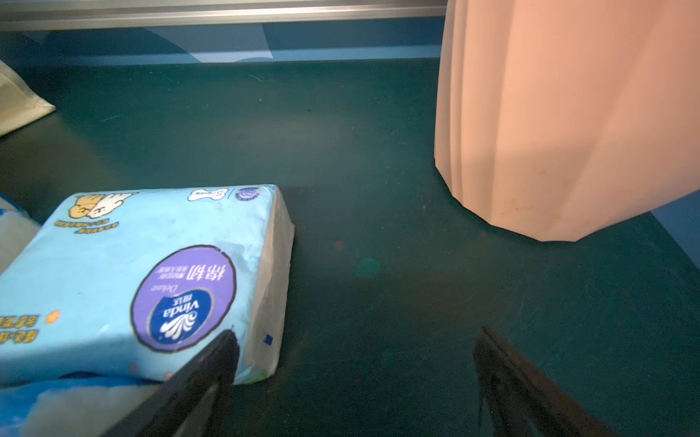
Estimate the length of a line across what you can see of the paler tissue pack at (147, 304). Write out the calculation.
Physical size ≈ 10.7 cm
Endpoints: (147, 189), (147, 380)
Size in the image = 380 - 189 = 191 px
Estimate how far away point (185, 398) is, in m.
0.069
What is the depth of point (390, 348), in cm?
15.6
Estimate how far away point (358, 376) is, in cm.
14.8
